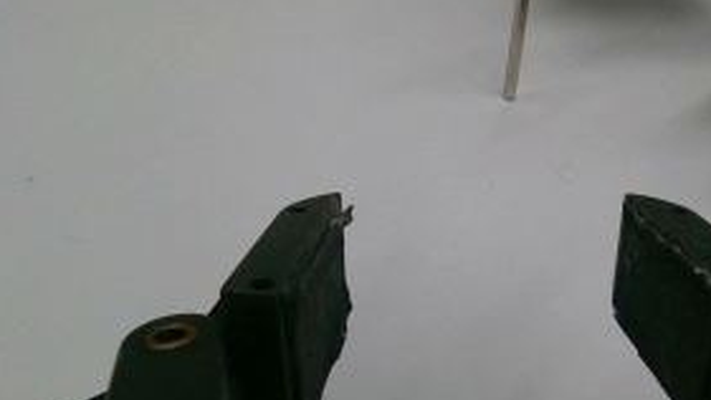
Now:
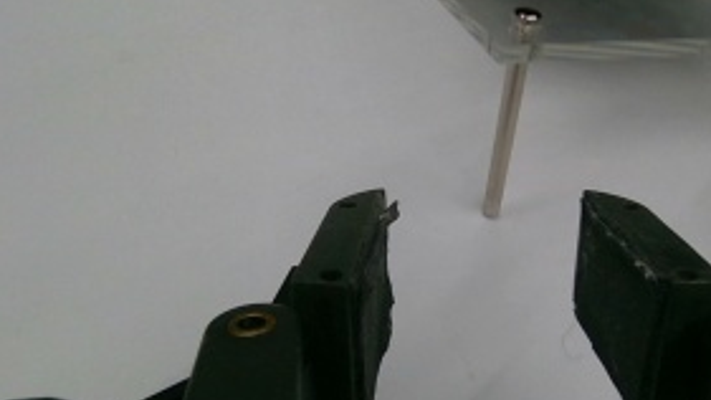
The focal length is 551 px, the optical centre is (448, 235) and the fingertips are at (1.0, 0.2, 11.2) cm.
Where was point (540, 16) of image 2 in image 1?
out of view
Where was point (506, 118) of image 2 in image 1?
[521, 7]
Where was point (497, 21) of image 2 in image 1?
out of view
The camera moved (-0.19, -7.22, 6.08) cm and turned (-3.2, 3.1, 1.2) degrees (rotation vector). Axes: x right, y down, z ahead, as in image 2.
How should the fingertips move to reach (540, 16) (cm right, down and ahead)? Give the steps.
Match in image 1: out of view, so can't triangulate
Depth by eye ≈ 15.1 cm
Right of the camera = (x - centre x) · depth / focal length = (540 - 448) · 15.1 / 551 = 2.5 cm
Down from the camera = (y - centre y) · depth / focal length = (16 - 235) · 15.1 / 551 = -6.0 cm
From the fingertips = (right, down, depth) - fingertips = (2.5, -6.0, 15.1) - (1.0, 0.2, 11.2) = (1.5, -6.2, 3.9) cm
Would the fingertips close on that exact spot? no
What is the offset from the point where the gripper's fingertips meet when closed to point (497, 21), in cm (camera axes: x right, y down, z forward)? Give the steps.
Match in image 1: out of view, so can't triangulate
Depth by eye ≈ 15.4 cm
Right of the camera = (x - centre x) · depth / focal length = (497 - 448) · 15.4 / 551 = 1.4 cm
Down from the camera = (y - centre y) · depth / focal length = (21 - 235) · 15.4 / 551 = -6.0 cm
From the fingertips = (right, down, depth) - fingertips = (1.4, -6.0, 15.4) - (1.0, 0.2, 11.2) = (0.4, -6.2, 4.2) cm
Would the fingertips close on that exact spot? no
